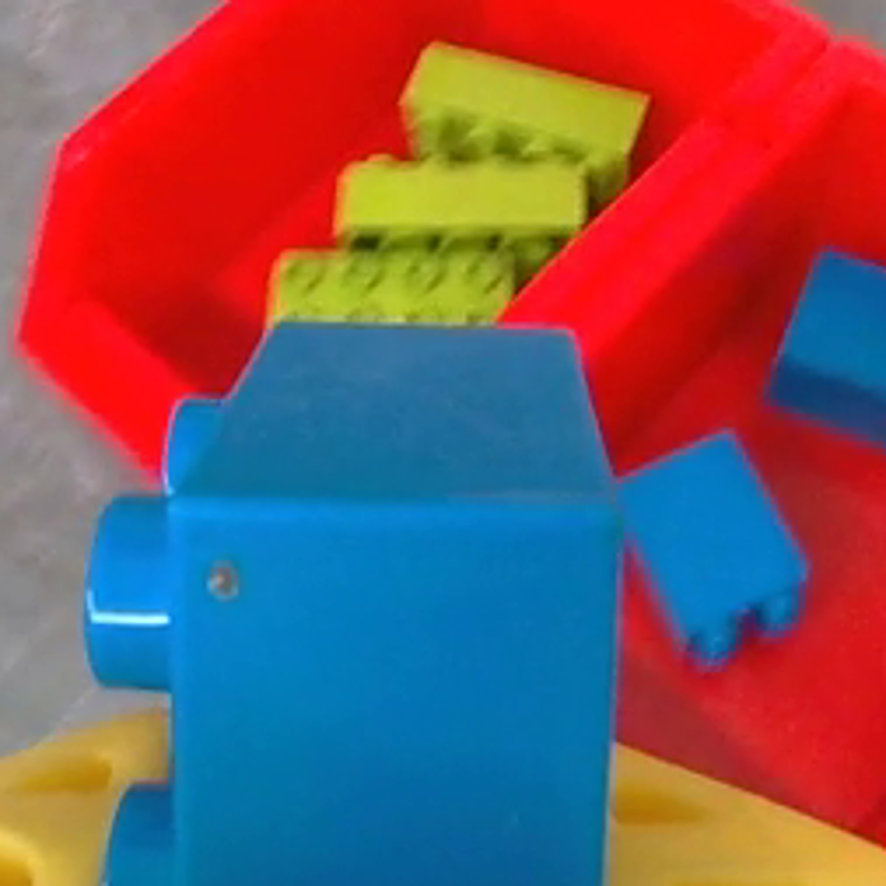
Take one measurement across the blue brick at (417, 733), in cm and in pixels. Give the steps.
Actual span ≈ 2.0 cm
Endpoints: (173, 733), (614, 733)
Span in the image = 614 - 173 = 441 px
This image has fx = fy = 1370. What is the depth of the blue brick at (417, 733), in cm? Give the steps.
Depth = focal length · actual span / span in the image = 1370 · 2.0 / 441 = 6.2 cm
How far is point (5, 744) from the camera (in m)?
0.34
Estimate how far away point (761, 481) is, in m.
0.34
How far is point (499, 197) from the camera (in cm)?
35.6
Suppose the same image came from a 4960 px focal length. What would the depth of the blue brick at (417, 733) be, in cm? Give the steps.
Depth = focal length · actual span / span in the image = 4960 · 2.0 / 441 = 22.5 cm
